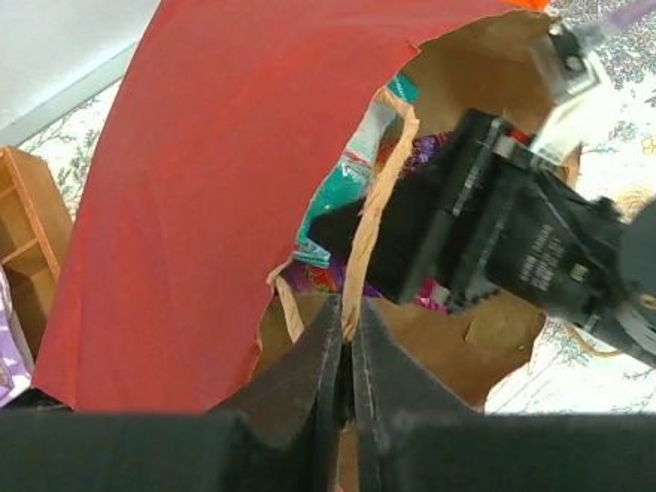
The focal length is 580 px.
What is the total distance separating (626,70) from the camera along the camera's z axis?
431 millimetres

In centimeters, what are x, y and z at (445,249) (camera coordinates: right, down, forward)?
(5.7, 0.2, 28.0)

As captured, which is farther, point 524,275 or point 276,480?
point 524,275

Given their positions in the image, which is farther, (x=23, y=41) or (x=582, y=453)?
(x=23, y=41)

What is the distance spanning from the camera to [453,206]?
26.3 cm

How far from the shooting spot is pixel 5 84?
50.5 centimetres

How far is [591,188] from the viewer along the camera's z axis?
0.42 m

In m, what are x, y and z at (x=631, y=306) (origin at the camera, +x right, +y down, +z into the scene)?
(0.102, 0.020, 0.188)

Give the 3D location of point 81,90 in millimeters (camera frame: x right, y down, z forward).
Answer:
(-222, -141, 531)

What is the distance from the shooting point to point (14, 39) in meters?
0.47

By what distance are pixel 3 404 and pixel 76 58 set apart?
0.983 feet

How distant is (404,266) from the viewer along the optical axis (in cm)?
27.5

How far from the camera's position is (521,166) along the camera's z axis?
25.1 centimetres

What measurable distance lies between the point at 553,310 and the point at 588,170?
0.654 feet

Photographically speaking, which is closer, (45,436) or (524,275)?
(45,436)

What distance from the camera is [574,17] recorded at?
17.56 inches

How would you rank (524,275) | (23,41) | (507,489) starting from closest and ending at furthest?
1. (507,489)
2. (524,275)
3. (23,41)

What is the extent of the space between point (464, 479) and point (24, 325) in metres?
0.52

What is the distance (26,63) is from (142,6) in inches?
4.26

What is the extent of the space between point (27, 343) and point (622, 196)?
470 millimetres

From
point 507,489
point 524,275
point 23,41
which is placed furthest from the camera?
point 23,41

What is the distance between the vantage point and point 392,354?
10.3 cm

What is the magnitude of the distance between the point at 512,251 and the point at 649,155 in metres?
0.23
